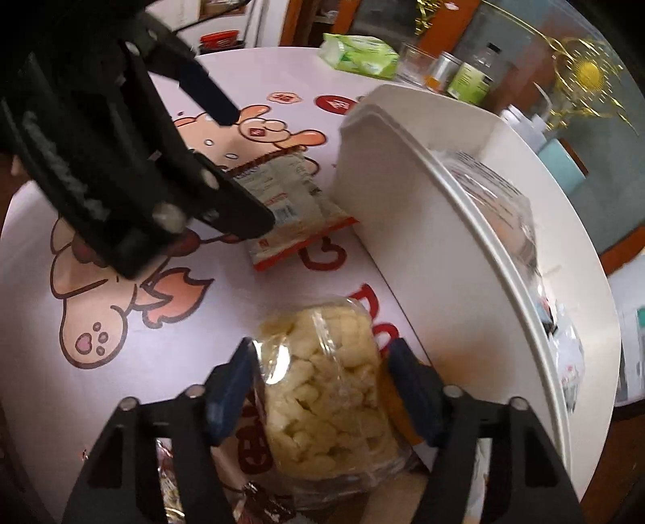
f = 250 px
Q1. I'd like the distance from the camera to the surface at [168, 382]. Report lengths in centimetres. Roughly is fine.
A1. 10

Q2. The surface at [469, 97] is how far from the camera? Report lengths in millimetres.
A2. 335

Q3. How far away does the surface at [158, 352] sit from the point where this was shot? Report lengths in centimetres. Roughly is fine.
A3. 11

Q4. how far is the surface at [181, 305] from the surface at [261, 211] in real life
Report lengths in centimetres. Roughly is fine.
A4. 7

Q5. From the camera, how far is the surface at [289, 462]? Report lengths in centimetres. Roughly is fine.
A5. 8

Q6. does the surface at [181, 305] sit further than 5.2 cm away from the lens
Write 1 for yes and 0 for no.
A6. 1

